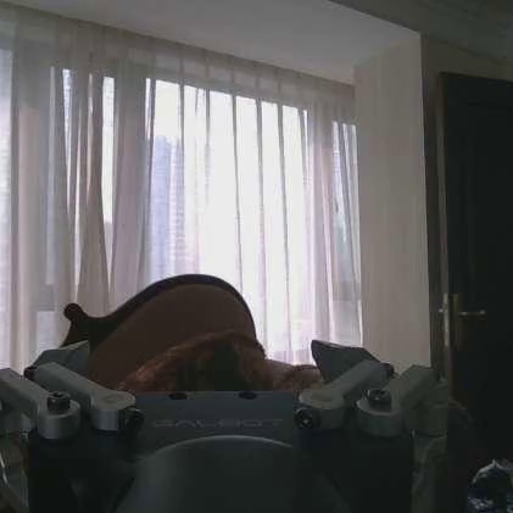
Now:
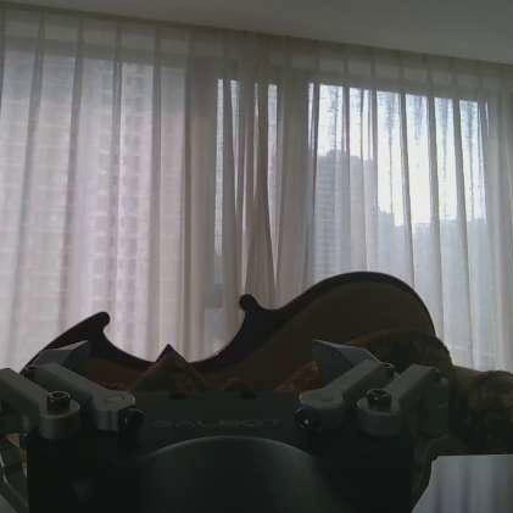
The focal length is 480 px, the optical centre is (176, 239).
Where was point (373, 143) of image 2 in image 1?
[206, 143]
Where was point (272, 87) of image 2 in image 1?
[107, 80]
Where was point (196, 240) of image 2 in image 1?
[25, 241]
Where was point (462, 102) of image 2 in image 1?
[285, 109]
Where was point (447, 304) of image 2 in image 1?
[269, 297]
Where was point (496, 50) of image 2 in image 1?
[312, 64]
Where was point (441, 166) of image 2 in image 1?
[267, 168]
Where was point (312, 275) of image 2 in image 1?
[147, 276]
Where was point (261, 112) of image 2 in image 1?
[96, 106]
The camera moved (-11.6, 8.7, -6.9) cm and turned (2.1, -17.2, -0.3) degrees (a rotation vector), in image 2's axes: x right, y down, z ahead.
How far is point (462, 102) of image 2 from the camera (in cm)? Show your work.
Same point in image 1: (285, 109)
Lens distortion: small
Corrected for the turn = (285, 109) rotated by (-2.1, 17.2, 0.3) degrees = (452, 114)
Disparity in y = 114 - 102 = 12 px
Pixels from centre = 114 - 239 = -125 px
Depth = (focal length * move down - pixels from centre * move ahead) / disparity = (480 * 8.7 - (-125) * (-6.9)) / 12 = (4176 - 862.5) / 12 = 3313.5 / 12 = 276.1 cm
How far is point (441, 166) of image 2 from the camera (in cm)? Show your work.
Same point in image 1: (267, 168)
Lens distortion: small
Corrected for the turn = (267, 168) rotated by (-2.1, 17.2, 0.3) degrees = (430, 180)
Disparity in y = 180 - 166 = 14 px
Pixels from centre = 180 - 239 = -59 px
Depth = (focal length * move down - pixels from centre * move ahead) / disparity = (480 * 8.7 - (-59) * (-6.9)) / 14 = (4176 - 407.1) / 14 = 3768.9 / 14 = 269.2 cm
